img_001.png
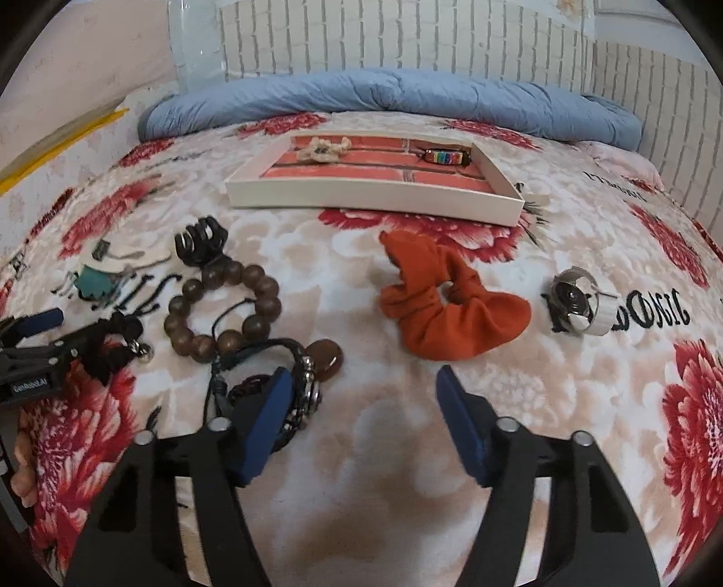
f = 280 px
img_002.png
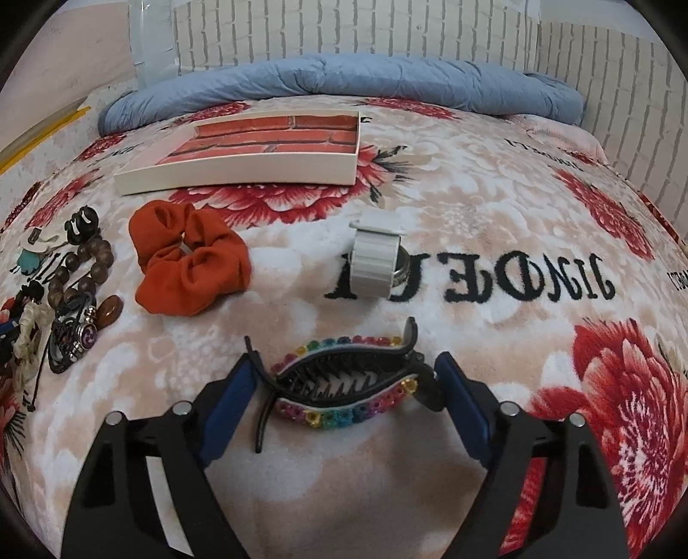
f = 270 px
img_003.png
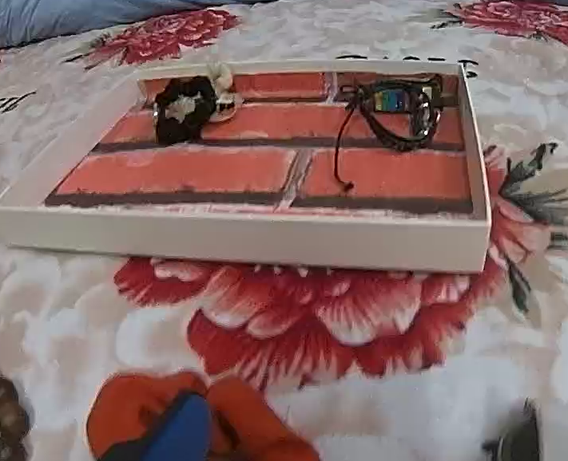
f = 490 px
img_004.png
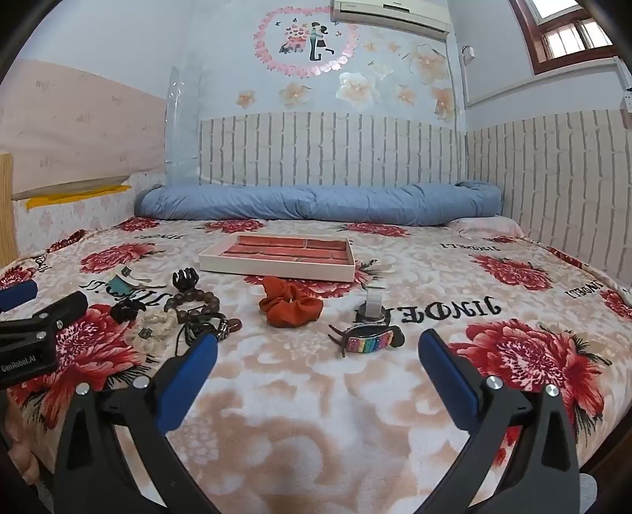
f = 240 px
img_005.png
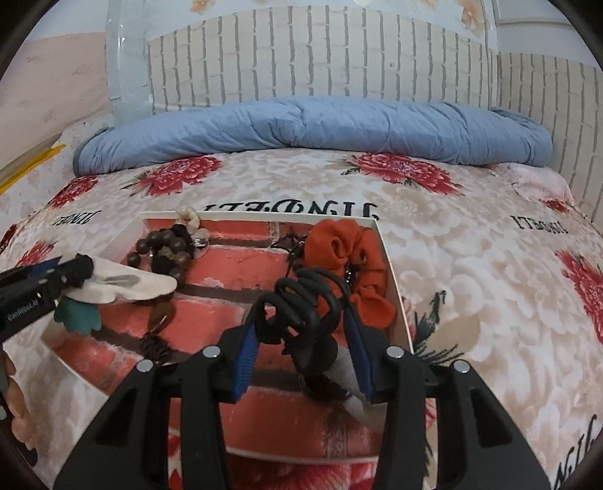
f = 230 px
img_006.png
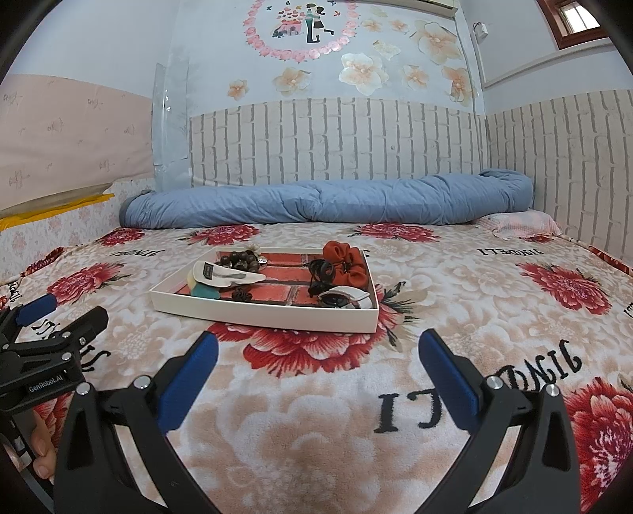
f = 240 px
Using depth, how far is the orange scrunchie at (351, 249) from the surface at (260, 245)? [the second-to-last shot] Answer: 12.6 centimeters.
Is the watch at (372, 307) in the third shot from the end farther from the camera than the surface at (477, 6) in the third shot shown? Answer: No.
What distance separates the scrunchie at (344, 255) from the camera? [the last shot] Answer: 41.0 centimeters.
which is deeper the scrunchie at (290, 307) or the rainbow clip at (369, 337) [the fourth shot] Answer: The scrunchie.
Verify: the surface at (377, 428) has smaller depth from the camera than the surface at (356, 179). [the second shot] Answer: Yes.
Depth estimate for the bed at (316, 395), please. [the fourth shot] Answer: 19.5 centimeters.
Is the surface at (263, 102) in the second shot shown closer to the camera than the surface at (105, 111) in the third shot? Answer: No.
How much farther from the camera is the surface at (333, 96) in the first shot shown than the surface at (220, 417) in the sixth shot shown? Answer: 52.3 centimeters.
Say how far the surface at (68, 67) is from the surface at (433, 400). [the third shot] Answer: 70.8 centimeters.
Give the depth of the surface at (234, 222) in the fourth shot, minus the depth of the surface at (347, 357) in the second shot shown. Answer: 89.2 centimeters.
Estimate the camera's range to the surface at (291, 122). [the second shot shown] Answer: 40.5 centimeters.
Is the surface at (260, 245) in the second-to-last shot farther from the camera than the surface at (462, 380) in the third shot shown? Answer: Yes.
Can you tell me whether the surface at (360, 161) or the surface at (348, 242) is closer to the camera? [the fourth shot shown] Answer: The surface at (348, 242).
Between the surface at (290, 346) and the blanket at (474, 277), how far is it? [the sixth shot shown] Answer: 36.8 centimeters.
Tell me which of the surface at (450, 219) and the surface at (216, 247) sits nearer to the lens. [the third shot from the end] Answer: The surface at (216, 247).
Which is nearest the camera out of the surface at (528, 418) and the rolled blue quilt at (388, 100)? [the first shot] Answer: The surface at (528, 418).
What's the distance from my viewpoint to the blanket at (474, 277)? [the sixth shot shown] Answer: 40.1 centimeters.
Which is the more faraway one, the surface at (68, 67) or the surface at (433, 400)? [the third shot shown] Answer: The surface at (68, 67).
